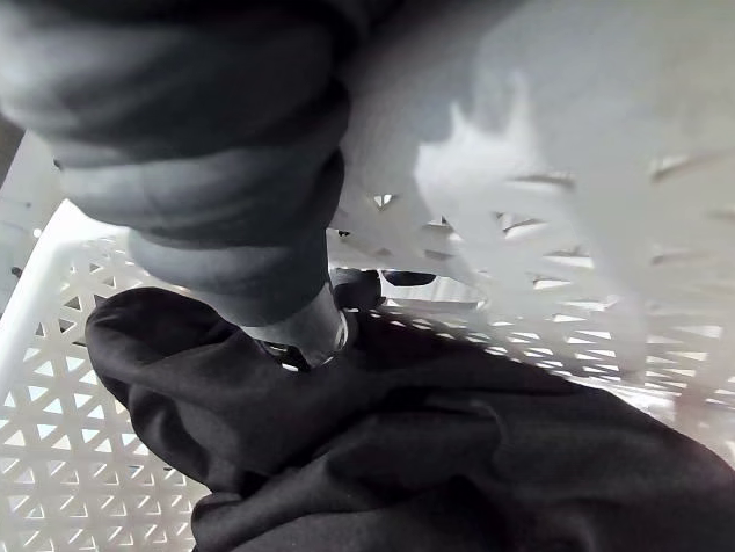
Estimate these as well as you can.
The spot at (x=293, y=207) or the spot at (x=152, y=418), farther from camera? The spot at (x=152, y=418).
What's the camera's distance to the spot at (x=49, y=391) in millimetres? 161 millimetres.
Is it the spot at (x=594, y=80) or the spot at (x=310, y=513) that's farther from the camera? The spot at (x=310, y=513).
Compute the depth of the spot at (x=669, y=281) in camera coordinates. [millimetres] 72 millimetres.
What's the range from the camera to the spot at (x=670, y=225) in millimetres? 58 millimetres.
